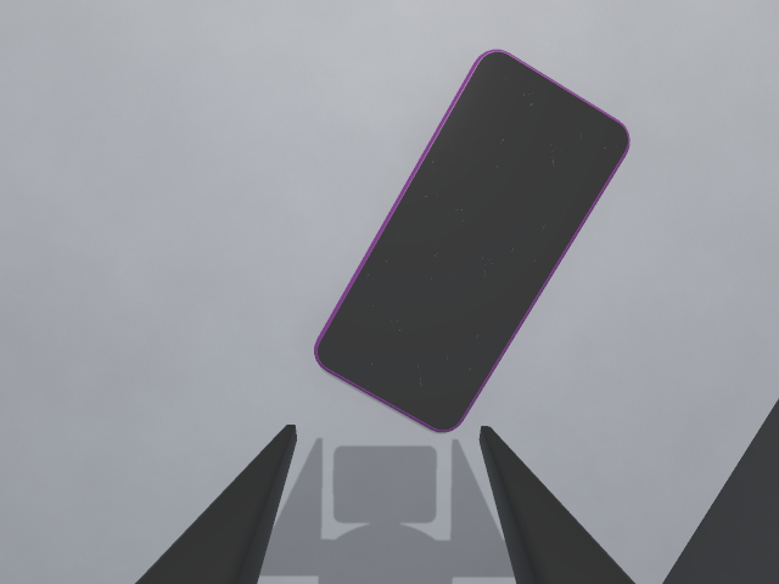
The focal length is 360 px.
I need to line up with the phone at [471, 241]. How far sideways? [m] right 0.037 m
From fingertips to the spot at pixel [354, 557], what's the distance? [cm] 10.7 cm
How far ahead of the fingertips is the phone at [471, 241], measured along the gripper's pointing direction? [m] 0.064 m
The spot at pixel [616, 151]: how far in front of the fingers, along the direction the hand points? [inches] 3.0 in
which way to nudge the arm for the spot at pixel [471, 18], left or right right
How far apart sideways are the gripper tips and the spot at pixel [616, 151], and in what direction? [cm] right 9.9 cm
